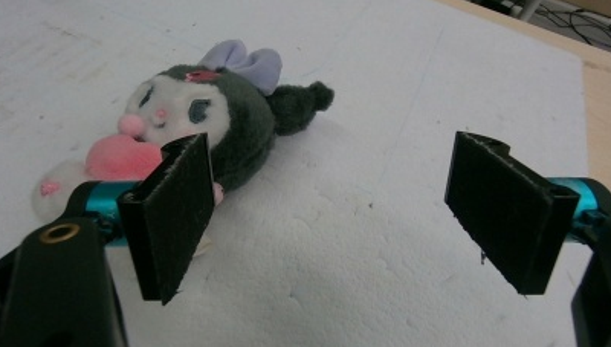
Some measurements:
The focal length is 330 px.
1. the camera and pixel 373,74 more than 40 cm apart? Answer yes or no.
No.
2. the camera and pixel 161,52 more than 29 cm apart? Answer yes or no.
No.
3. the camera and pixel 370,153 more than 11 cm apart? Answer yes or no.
Yes.
